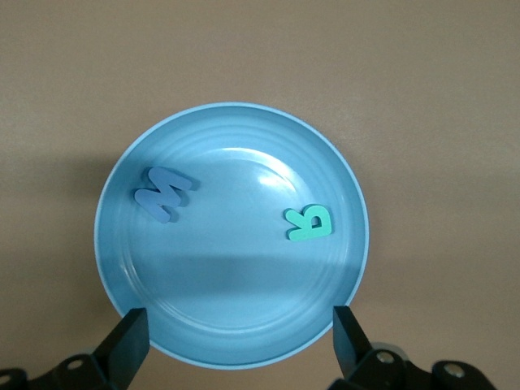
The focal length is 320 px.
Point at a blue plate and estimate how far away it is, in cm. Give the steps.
Position in the image: (239, 292)
Edge pixels: (136, 141), (328, 328)
Apparent size = √((328 - 136)² + (328 - 141)²) = 268 px
Actual size ≈ 19.4 cm
Distance = focal length · actual size / apparent size = 320 · 19.4 / 268 = 23.2 cm
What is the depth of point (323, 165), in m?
0.236
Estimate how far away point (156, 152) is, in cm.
22.6
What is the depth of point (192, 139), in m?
0.230
